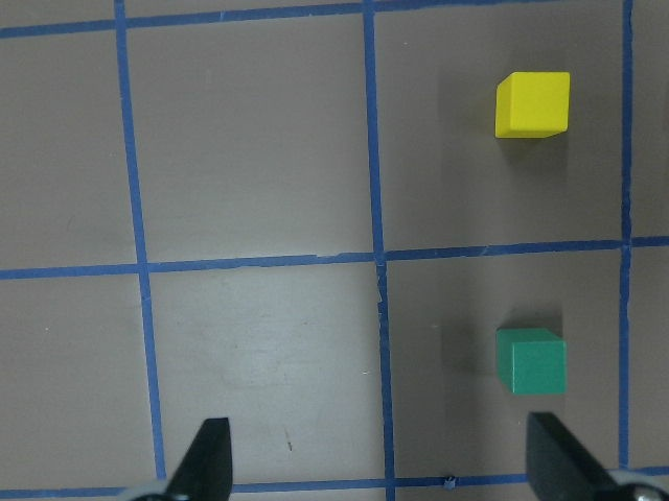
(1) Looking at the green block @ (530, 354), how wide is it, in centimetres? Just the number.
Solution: 6.0
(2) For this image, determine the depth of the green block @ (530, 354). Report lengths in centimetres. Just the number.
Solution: 43.7
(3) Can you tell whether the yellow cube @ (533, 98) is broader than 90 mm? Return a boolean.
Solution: false
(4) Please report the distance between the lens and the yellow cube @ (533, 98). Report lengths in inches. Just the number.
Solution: 16.5
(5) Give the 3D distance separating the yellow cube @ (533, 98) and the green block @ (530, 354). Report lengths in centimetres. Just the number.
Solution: 22.6
